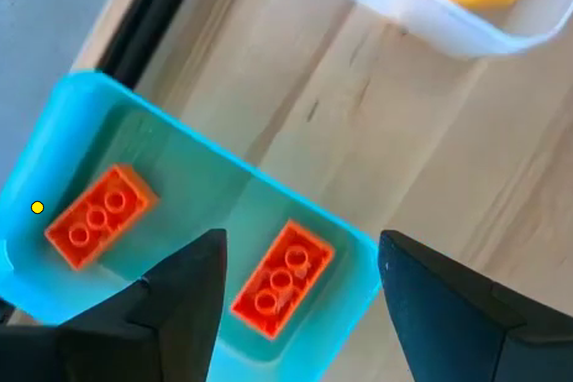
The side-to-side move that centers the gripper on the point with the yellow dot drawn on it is 15.1 cm left.
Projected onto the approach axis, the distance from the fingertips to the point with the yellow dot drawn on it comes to 12.1 cm.
